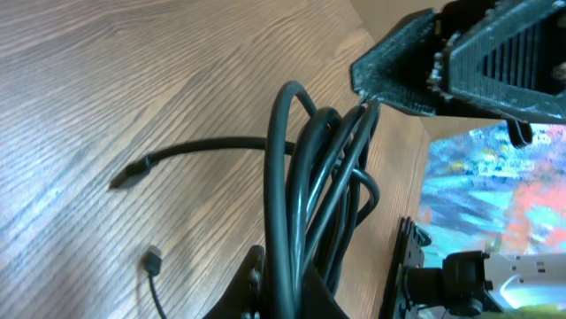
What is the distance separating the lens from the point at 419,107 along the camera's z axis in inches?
6.97

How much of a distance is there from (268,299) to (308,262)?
0.68 inches

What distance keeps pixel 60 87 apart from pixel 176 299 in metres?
0.231

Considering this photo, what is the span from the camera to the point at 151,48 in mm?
341

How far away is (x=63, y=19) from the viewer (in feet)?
0.928

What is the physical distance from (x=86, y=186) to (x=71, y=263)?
0.066 m

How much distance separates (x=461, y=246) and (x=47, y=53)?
4.689 ft

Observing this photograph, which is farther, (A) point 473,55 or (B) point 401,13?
(B) point 401,13

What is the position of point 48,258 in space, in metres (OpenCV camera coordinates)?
(-0.189, 0.079, 0.228)

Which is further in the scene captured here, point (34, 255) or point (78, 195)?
point (78, 195)

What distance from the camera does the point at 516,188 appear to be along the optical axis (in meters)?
0.936

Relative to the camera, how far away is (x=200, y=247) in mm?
315

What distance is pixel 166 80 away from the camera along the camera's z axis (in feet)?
1.126

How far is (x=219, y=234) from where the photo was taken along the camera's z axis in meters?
0.335

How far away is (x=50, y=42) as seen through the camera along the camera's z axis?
0.271 m

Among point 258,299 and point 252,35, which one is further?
point 252,35

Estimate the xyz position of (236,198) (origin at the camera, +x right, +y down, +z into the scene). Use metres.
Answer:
(-0.060, 0.049, 0.364)

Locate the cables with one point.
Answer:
(304, 204)
